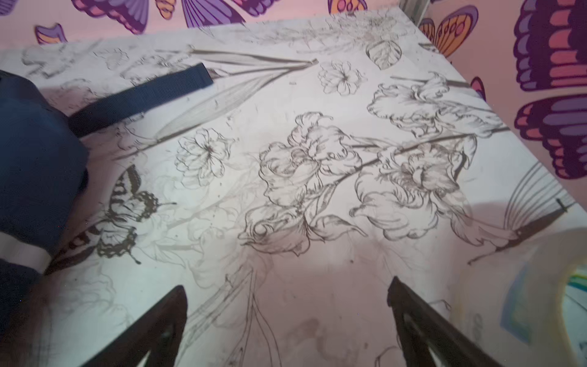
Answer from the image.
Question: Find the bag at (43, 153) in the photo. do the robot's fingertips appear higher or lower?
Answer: lower

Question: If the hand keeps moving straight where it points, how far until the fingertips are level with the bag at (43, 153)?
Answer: about 63 mm

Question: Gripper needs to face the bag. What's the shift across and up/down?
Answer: left: 152 mm and up: 42 mm

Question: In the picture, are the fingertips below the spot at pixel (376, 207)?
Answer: yes

